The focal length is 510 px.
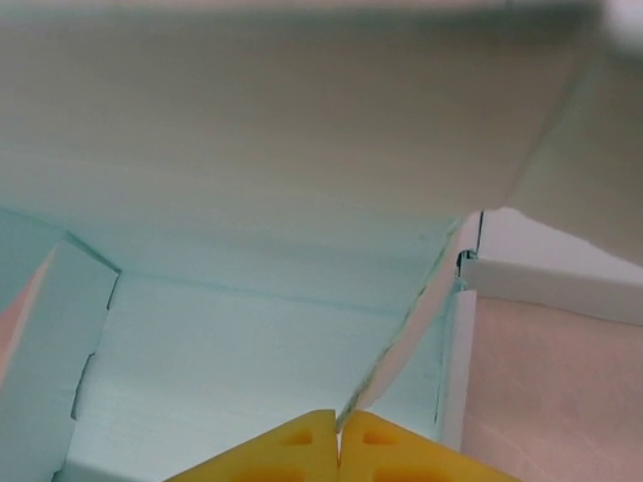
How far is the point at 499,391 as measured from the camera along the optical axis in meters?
0.177

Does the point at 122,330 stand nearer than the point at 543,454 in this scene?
No

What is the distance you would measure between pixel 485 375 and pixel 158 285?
135 millimetres

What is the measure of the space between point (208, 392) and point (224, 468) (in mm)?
132

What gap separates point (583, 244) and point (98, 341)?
0.612 ft

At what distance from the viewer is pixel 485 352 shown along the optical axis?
0.597ft

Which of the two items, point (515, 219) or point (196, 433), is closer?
point (515, 219)

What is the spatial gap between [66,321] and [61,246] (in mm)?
30

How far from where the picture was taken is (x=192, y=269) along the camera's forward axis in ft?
0.608

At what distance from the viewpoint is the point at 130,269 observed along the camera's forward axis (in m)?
0.209

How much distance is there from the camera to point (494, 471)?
0.222 feet

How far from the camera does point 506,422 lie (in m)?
0.173

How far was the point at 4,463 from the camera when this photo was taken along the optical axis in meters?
0.176

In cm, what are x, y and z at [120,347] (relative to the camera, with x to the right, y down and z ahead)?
(-8.3, 4.4, 20.8)

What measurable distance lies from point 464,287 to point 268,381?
0.082 metres

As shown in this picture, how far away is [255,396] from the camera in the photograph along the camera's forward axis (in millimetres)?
192

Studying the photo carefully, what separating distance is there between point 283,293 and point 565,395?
107 mm

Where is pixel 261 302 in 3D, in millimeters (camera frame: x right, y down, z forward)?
(-24, 25, 202)

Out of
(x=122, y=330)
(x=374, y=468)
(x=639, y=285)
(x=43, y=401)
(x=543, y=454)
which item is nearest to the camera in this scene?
(x=374, y=468)

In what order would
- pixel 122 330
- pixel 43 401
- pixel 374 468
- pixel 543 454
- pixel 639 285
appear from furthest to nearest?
pixel 122 330
pixel 43 401
pixel 543 454
pixel 639 285
pixel 374 468

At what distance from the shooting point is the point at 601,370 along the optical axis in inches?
6.77

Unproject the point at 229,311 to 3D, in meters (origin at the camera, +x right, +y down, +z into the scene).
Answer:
(-0.037, 0.029, 0.204)

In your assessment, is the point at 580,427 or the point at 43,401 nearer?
the point at 580,427
